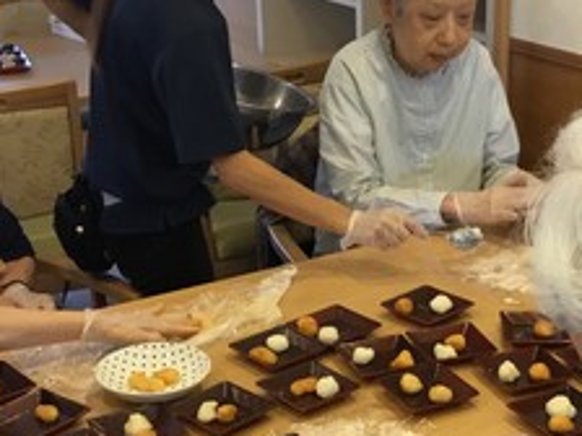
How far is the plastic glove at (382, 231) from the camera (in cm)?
231.6
